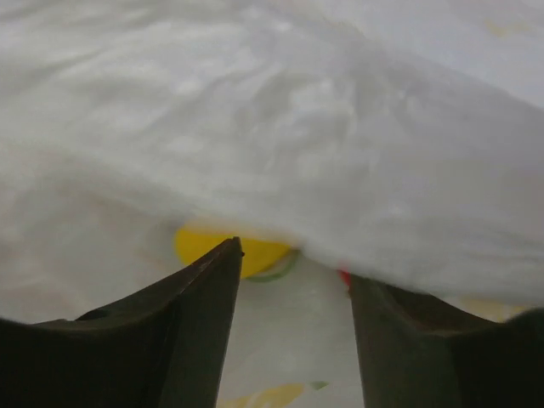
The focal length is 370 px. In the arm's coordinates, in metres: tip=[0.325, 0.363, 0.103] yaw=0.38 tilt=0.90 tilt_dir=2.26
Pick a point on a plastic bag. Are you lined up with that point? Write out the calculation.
Plastic bag: pixel (444, 157)
Where the gripper would land if lowered straight down: (348, 229)
Offset right in the image ~ 0.056 m
Offset up in the image ~ 0.042 m
Image right, in the arm's axes = (cos(yaw), sin(yaw)) = (cos(0.38), sin(0.38)) = (0.929, 0.371)
Image up, in the arm's axes = (-sin(yaw), cos(yaw)) = (-0.371, 0.929)
Move = offset right * image right + offset up * image up = 0.056 * (0.929, 0.371) + 0.042 * (-0.371, 0.929) = (0.036, 0.060) m
Goal = tip + move = (0.325, 0.363) + (0.036, 0.060) = (0.361, 0.423) m
Length of the move = sqrt(0.036**2 + 0.060**2) = 0.070 m
Lined up (within 0.02 m)? 0.070 >= 0.02, so no
